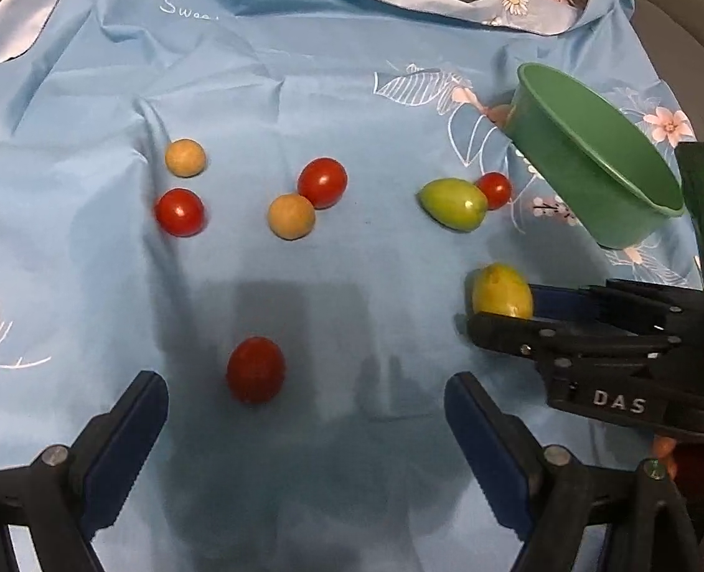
Need depth of the surface at (563, 266) from the camera. No need to be exact.
9 inches

Work out how far the surface at (531, 31) is from the camera's viewpoint. No need to be exact.
21 inches

How do the surface at (539, 244) and the surface at (461, 20) compare, which is closer to the camera?
the surface at (539, 244)

How far off is the surface at (363, 228) from whoever took this picture? No need to be exact.
9 inches

